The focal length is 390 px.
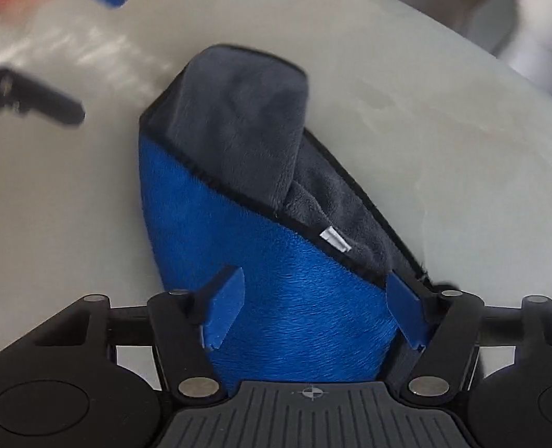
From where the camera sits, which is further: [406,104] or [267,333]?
[406,104]

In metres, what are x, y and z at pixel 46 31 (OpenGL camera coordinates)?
(-0.300, 0.232, -0.384)

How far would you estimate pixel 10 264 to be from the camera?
0.23m

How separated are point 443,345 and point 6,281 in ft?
0.91

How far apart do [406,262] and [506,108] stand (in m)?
0.27

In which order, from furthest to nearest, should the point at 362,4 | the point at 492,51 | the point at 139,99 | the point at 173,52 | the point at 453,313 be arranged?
1. the point at 492,51
2. the point at 362,4
3. the point at 173,52
4. the point at 139,99
5. the point at 453,313

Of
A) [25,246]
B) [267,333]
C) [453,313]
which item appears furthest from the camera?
[25,246]

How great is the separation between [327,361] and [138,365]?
0.11m

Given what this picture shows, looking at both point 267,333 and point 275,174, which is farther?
point 275,174

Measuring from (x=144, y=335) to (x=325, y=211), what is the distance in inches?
8.03

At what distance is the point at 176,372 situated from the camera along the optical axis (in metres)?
0.07

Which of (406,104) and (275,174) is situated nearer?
(275,174)

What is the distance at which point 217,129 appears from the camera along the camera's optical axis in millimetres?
297

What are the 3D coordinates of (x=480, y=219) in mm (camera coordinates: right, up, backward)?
(172, 1, -295)

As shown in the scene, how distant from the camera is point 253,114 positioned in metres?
0.31

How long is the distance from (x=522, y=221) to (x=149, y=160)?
318mm

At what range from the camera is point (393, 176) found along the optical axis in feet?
1.01

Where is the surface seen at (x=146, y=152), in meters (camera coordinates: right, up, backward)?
(-0.097, 0.051, -0.273)

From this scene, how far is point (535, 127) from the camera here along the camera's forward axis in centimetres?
37.4

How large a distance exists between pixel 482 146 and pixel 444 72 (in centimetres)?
12.4

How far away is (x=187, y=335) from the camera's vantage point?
0.08 meters

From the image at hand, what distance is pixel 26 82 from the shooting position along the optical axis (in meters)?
0.15

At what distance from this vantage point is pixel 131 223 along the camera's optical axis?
264mm
